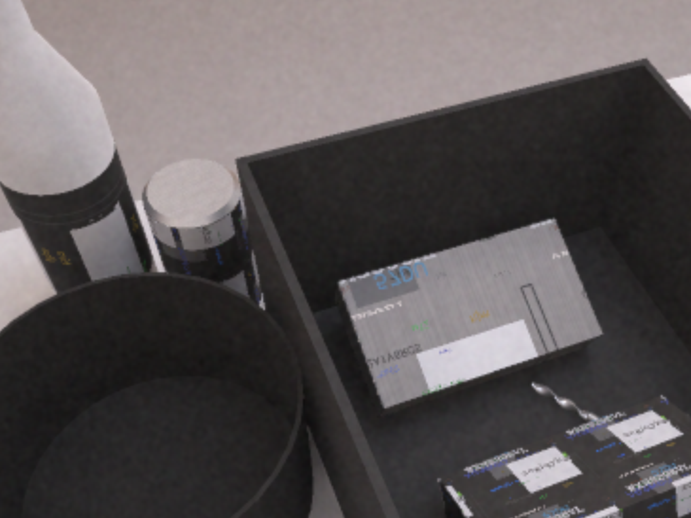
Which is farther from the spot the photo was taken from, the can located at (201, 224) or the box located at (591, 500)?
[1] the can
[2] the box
[1] the can
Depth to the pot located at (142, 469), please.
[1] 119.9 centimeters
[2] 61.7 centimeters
[2] 61.7 centimeters
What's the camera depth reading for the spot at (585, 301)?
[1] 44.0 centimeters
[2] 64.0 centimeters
[2] 64.0 centimeters
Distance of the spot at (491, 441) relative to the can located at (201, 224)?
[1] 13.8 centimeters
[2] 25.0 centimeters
[2] 25.0 centimeters
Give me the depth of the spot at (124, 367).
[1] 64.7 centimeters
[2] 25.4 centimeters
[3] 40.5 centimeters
[1] 64.7 centimeters
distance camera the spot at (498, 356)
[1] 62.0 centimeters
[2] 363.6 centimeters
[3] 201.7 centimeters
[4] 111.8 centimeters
[1] 62.0 centimeters
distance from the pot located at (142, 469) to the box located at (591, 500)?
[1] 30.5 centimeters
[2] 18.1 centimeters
[1] 30.5 centimeters
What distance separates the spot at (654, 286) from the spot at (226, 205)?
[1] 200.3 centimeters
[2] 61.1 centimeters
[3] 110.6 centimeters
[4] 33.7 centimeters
[4] 33.7 centimeters
